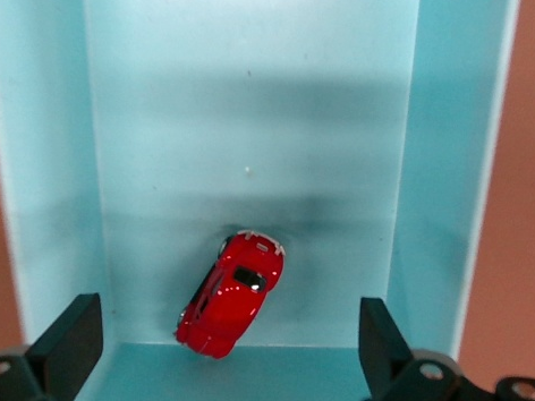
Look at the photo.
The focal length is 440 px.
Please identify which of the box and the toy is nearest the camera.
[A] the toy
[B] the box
B
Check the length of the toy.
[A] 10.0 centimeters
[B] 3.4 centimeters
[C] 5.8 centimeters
A
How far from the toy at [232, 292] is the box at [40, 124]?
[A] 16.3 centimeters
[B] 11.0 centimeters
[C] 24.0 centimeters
A
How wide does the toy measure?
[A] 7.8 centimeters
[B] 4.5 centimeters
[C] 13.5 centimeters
B
